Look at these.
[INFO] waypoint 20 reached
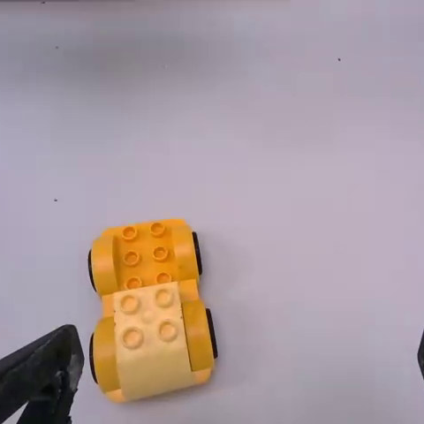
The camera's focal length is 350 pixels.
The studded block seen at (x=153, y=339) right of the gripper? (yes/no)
No.
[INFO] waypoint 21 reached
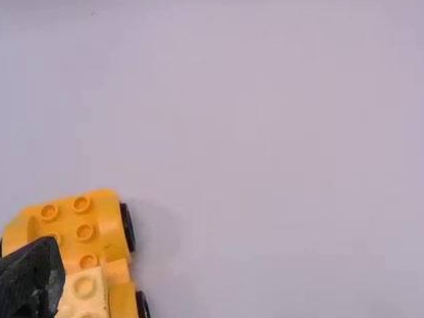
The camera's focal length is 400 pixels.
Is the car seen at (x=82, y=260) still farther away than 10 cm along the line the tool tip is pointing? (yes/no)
No.
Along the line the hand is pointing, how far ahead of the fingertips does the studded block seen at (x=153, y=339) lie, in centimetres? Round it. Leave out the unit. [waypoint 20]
5
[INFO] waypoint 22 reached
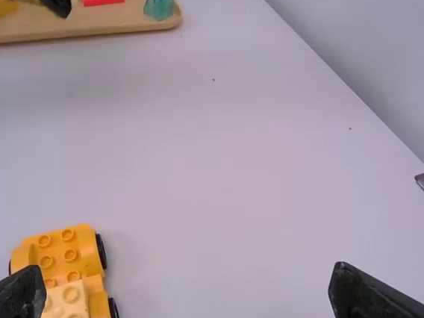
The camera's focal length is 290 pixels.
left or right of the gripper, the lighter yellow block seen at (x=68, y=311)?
left
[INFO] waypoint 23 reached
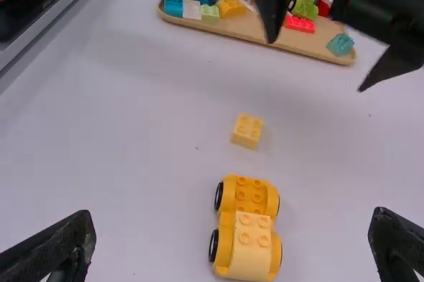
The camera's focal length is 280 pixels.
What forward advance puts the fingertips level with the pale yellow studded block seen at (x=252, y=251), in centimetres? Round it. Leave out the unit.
9
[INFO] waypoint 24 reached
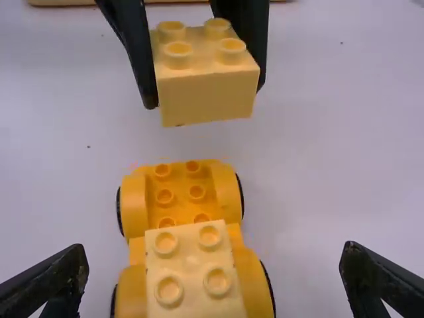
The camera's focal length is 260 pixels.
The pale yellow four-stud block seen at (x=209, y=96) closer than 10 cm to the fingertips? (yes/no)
Yes.
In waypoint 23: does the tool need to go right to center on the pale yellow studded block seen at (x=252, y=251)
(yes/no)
Yes.
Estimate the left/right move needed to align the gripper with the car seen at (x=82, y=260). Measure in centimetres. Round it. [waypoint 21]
left by 9
